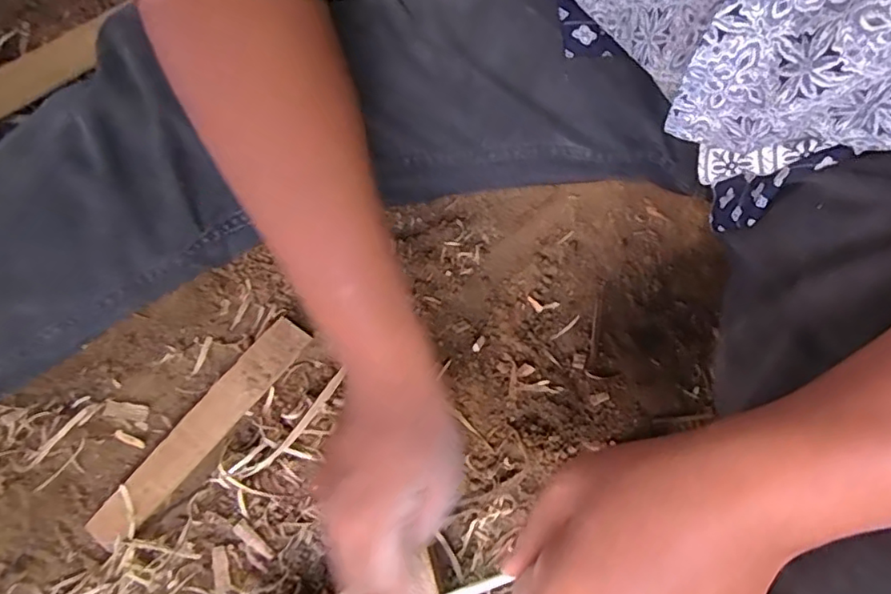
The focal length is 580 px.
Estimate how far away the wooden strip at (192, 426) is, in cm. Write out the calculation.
Edge pixels: (297, 326), (97, 543)
Real size ≈ 21.5 cm
Apparent size = sqrt((297 - 97)^2 + (543 - 326)^2) = 295 px
Depth = focal length * real size / apparent size = 580 * 21.5 / 295 = 42.3 cm
